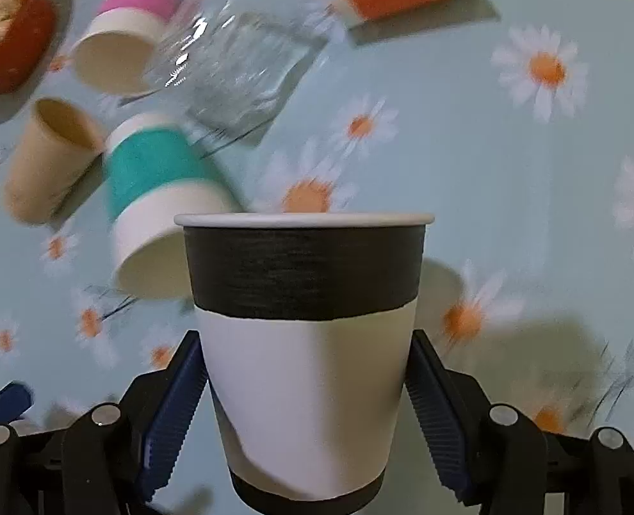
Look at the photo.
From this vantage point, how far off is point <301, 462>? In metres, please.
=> I'd say 0.091 m.
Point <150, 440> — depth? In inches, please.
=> It's about 2.7 in away.
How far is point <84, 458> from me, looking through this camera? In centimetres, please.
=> Approximately 5.8 cm.
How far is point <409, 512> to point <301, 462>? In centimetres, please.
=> Roughly 13.5 cm.
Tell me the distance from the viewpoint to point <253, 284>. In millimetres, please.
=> 81 mm from the camera.
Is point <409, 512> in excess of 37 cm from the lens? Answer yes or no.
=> No.
